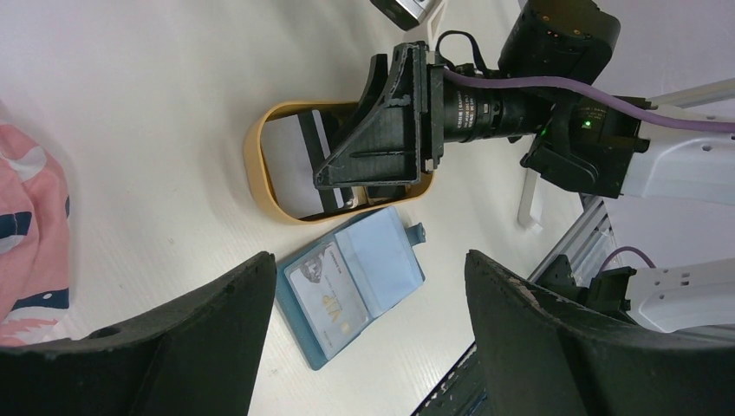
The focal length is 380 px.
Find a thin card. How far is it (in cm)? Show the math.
Position in the image: (322, 285)
Edges: (308, 253), (349, 340)
Size in pixels = sqrt((349 - 308)^2 + (340 - 253)^2) = 96 px
True size ≈ 9.4 cm
Distance = focal length * true size / size in pixels = 380 * 9.4 / 96 = 37.2 cm
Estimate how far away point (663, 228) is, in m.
0.695
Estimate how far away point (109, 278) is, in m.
0.256
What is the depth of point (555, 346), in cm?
7.3
